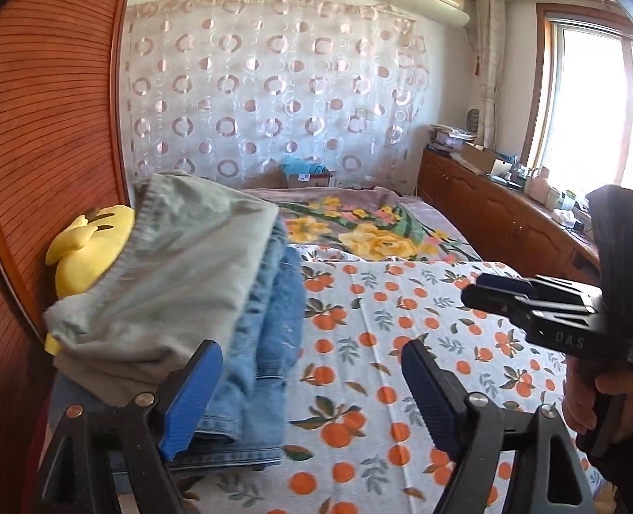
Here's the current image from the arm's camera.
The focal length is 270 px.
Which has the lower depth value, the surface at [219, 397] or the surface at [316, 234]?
surface at [219, 397]
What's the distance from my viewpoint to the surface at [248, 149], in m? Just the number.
1.83
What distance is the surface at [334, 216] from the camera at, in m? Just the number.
1.17
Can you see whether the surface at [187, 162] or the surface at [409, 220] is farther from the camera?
surface at [187, 162]
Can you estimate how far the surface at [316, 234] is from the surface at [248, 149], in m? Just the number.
1.19
